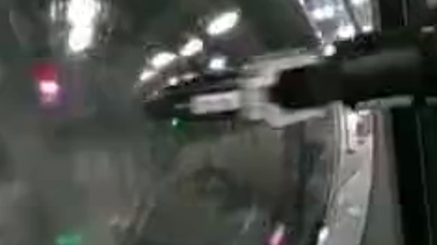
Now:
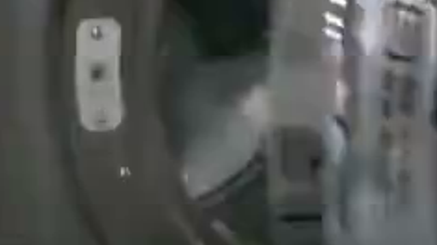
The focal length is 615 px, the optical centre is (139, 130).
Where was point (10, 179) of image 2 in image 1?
out of view
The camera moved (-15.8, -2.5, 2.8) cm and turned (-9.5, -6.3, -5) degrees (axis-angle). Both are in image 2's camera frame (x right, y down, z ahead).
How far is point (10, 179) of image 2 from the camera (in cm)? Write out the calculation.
Same point in image 1: out of view, so can't triangulate
Depth by eye ≈ 46.9 cm
